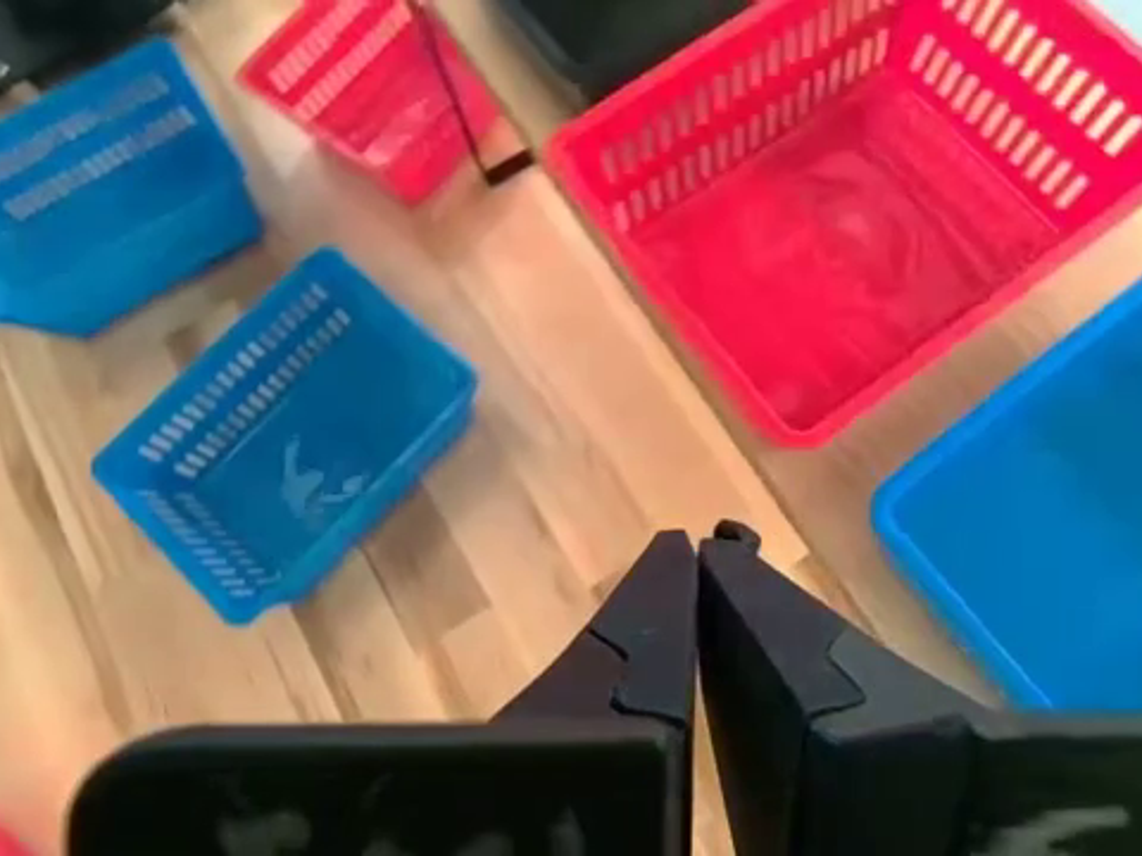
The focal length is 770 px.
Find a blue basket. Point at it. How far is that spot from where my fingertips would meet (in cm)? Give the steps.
Where the fingertips would meet: at (695, 561), depth ≈ 10.9 cm
Blue basket: at (289, 438), depth ≈ 40.3 cm
Ahead = object depth - fingertip depth = 40.3 - 10.9 = 29.4 cm
Right of the fingertips ≈ -18.4 cm
Down from the fingertips ≈ -1.4 cm
Straight-line distance = sqrt(ahead^2 + right^2 + down^2) = sqrt(29.4^2 + (-18.4)^2 + (-1.4)^2) = 34.7 cm
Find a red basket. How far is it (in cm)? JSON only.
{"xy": [860, 165], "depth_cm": 26.9}
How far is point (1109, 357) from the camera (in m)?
0.243
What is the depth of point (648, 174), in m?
0.244
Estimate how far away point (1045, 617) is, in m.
0.225
